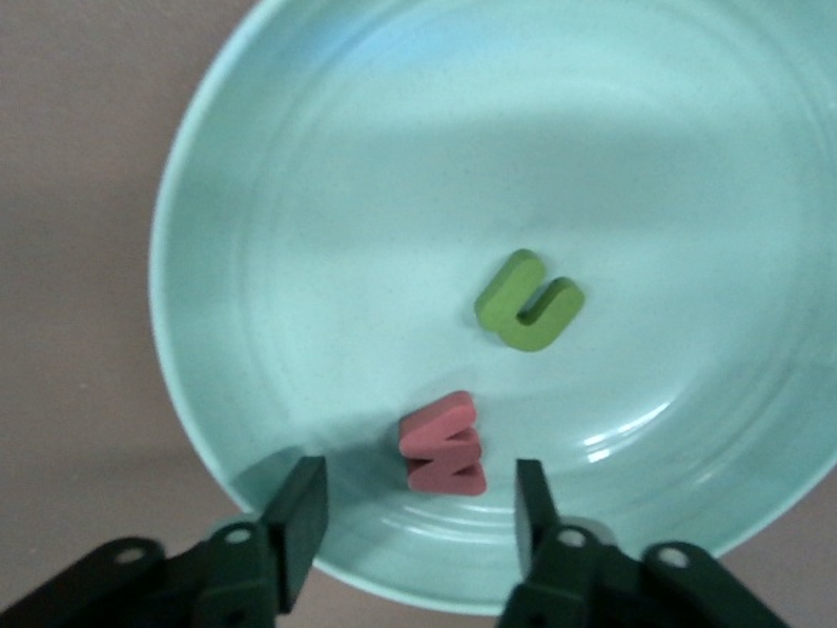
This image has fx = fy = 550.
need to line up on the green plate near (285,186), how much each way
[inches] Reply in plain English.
To face the green plate near (285,186) head-on, the hand should translate 1.2 inches left and 3.4 inches up.
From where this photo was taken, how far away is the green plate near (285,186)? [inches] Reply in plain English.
In camera coordinates, the green plate near (285,186) has a depth of 5.2 inches.
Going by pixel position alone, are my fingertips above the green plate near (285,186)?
No.
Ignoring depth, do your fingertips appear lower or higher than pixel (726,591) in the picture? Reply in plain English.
In the picture, the fingertips appear higher than pixel (726,591).
